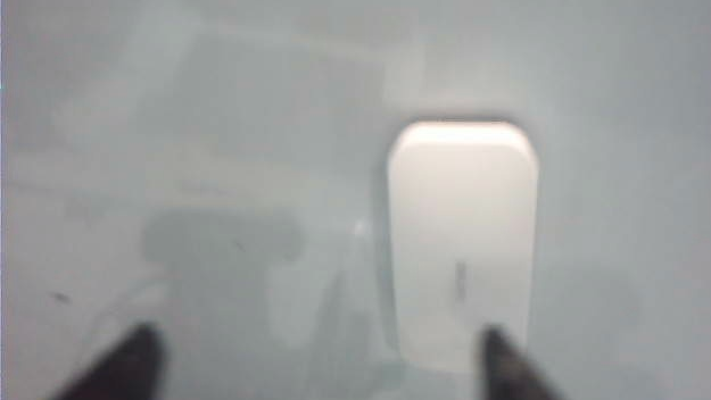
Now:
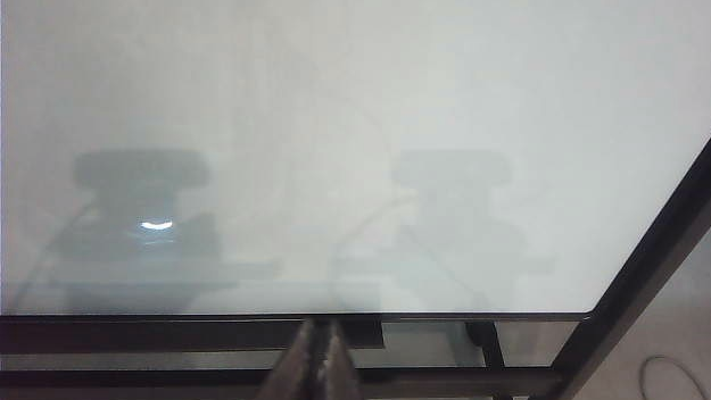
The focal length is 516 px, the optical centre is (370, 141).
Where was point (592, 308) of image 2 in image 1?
out of view
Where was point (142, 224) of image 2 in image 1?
out of view
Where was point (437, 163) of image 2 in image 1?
out of view
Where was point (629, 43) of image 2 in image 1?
out of view
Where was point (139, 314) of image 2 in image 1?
out of view
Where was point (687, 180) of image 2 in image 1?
out of view
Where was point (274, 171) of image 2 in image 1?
out of view
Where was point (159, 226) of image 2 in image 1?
out of view
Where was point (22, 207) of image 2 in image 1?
out of view
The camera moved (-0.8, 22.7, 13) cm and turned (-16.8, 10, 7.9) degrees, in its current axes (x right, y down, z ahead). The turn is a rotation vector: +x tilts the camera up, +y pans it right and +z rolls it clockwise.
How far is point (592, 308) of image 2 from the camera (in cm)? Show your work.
In image 1: out of view, so can't triangulate
Depth ≈ 61.8 cm
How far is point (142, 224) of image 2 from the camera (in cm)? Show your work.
In image 1: out of view, so can't triangulate
Depth ≈ 41.5 cm
